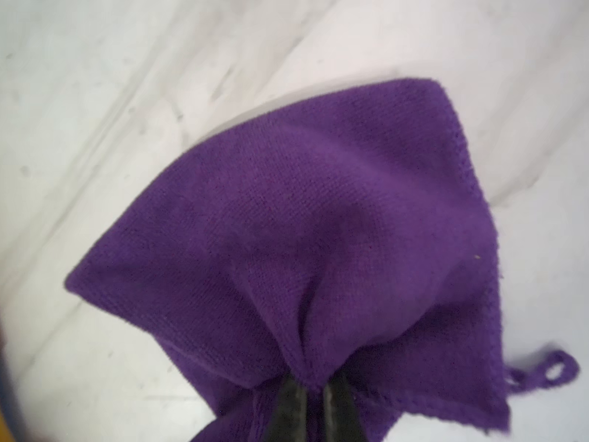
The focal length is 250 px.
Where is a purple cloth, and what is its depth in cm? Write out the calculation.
Position in the image: (301, 253)
Endpoints: (71, 291), (496, 250)
Apparent size = sqrt((496 - 71)^2 + (291 - 250)^2) = 427 px
True size: about 15.5 cm
Depth = focal length * true size / apparent size = 250 * 15.5 / 427 = 9.1 cm
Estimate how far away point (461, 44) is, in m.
0.090
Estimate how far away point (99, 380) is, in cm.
11.7
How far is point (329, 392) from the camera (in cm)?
7.2
